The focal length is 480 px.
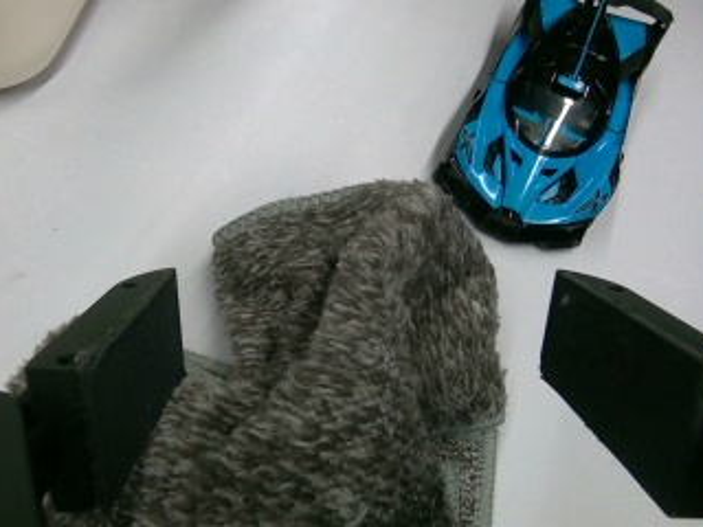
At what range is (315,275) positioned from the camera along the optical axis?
0.142 meters

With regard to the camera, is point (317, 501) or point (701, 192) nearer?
point (317, 501)

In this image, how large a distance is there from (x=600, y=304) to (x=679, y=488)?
30 mm

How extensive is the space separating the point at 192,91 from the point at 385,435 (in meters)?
0.186

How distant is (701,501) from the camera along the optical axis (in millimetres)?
71

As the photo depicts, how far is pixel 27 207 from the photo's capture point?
0.584 feet

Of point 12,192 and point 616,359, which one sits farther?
point 12,192

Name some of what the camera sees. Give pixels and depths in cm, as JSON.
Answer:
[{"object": "cloth", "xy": [350, 330], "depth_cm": 10.1}]

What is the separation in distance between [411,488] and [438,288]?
0.066 m

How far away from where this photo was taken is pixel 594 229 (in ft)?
0.706

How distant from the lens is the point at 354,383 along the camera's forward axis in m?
0.095

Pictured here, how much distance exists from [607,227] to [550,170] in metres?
0.043

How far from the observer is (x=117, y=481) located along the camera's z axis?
0.223 ft

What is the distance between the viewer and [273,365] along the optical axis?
0.408 feet

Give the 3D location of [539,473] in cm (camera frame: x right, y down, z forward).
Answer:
(6.3, 7.1, 16.4)

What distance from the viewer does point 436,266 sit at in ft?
0.478

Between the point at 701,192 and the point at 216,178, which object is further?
the point at 701,192

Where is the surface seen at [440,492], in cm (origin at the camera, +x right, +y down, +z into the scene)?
(2.0, 5.2, 10.9)
